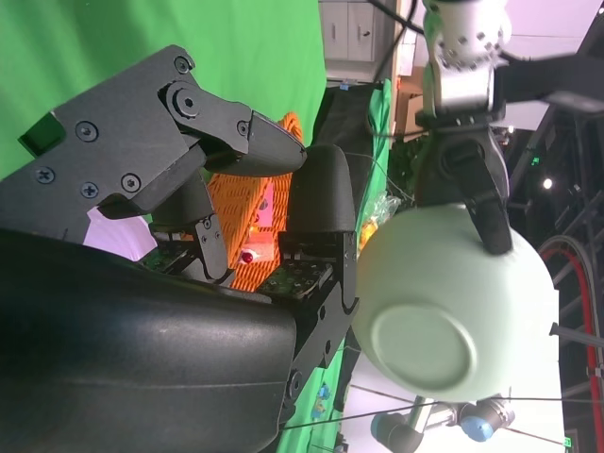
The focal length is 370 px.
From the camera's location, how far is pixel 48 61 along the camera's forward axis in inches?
9.32

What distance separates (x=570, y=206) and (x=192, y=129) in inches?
208.46

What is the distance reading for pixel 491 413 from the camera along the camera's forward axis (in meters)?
1.390

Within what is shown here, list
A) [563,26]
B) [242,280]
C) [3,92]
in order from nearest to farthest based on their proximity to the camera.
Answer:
[3,92]
[242,280]
[563,26]

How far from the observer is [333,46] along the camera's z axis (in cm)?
250.0

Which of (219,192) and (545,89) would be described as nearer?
(545,89)

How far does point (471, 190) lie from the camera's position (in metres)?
0.313

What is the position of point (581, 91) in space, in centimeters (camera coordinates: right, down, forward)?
(23.3, -11.4, 30.7)

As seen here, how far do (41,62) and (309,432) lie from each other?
2.918 feet

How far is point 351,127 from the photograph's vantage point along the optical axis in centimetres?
135.3

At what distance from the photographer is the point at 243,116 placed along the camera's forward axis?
12.0cm

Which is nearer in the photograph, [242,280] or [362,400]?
[242,280]

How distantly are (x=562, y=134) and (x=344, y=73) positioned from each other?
3640 mm

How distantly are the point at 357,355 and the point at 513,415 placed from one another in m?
0.685

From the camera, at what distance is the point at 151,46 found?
0.327m

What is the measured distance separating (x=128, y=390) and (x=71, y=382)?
1.0 cm

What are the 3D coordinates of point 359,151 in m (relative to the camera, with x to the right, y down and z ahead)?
(0.186, -0.264, 1.300)

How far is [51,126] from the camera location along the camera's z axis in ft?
0.269

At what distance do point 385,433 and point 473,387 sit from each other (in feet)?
3.783

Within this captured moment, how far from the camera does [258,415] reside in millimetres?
94

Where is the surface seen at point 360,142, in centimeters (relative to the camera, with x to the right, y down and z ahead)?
(19.6, -29.9, 132.0)

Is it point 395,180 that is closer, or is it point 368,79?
point 368,79

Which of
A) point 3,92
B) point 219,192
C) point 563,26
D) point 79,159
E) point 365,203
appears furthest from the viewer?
point 563,26
